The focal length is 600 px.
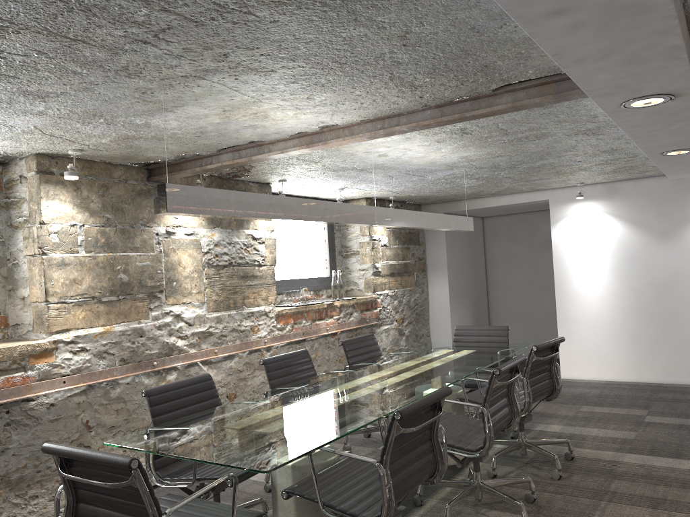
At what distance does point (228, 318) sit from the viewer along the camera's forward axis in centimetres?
462

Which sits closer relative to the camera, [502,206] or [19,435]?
[19,435]

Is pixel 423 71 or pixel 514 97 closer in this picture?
pixel 423 71

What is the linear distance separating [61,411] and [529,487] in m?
2.70

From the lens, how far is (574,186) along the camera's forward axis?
261 inches

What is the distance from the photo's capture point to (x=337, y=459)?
2.86m

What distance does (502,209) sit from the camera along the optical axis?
765 cm

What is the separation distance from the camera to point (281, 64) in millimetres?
2231

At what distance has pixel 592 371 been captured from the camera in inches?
258

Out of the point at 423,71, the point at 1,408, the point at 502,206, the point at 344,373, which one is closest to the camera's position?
the point at 423,71

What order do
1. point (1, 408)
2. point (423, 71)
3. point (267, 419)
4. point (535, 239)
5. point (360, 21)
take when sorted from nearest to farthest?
point (360, 21) < point (423, 71) < point (267, 419) < point (1, 408) < point (535, 239)

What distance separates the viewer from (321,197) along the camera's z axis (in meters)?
6.30

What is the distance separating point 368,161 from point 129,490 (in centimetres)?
293

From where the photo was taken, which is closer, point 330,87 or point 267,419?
point 330,87

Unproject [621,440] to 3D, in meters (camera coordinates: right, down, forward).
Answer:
(2.03, 1.34, 4.38)

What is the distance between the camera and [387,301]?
6704 mm

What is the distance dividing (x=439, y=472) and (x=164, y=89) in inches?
79.1

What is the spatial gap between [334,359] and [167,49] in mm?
4153

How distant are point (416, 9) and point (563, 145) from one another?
8.80 feet

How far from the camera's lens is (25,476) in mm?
3266

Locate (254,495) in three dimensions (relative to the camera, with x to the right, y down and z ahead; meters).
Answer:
(-0.57, 1.48, 3.73)

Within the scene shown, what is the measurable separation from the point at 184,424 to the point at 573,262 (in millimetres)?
5155

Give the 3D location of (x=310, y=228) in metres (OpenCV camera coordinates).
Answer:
(-0.36, -0.31, 6.26)
